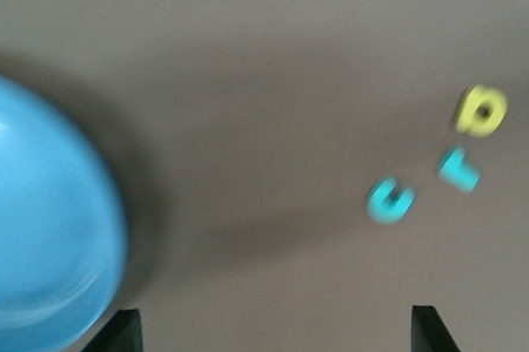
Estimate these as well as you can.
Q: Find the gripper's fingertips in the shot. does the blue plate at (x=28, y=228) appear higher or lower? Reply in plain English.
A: In the shot, the blue plate at (x=28, y=228) appears higher than the gripper's fingertips.
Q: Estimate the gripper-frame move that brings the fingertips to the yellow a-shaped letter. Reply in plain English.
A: It's 4.6in to the right, 3.0in up and 4.6in forward.
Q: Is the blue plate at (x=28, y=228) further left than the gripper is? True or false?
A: true
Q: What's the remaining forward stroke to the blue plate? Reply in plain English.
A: Around 4.9in to go.
